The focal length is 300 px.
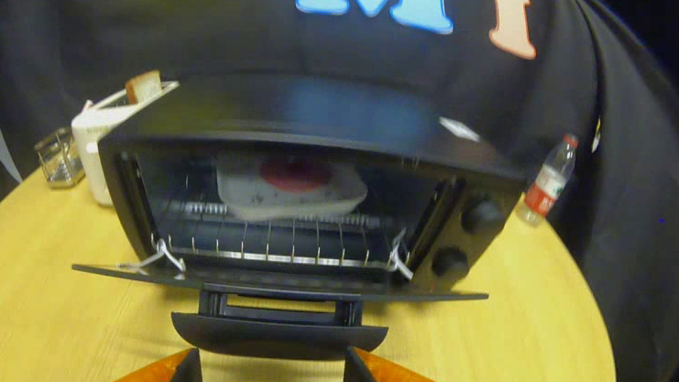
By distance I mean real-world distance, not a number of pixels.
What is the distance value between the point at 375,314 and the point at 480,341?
119mm

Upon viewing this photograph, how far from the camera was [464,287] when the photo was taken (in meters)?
0.30

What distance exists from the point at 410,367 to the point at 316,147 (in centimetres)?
21.0

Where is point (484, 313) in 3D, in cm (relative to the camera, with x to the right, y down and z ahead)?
(16.8, 14.1, 26.8)

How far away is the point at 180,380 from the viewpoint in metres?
0.08

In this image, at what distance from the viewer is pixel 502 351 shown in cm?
22.2

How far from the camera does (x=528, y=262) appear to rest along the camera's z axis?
369 millimetres

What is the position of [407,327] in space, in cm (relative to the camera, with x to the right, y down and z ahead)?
(6.9, 13.9, 24.0)

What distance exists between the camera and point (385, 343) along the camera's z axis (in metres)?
0.22

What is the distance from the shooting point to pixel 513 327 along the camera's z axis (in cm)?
25.2

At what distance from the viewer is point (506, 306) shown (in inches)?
11.10

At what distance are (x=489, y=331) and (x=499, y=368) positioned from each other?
52 mm

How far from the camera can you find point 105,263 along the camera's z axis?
234 mm

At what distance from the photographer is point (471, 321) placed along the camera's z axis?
0.838ft

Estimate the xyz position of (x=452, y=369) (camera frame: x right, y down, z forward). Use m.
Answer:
(0.112, 0.170, 0.200)
